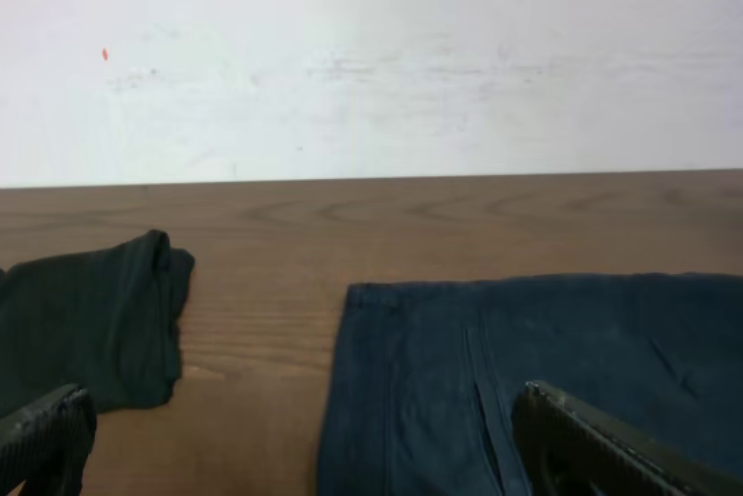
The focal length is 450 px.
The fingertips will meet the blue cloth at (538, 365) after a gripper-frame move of 16.6 cm right, 14.2 cm down and 17.8 cm forward.
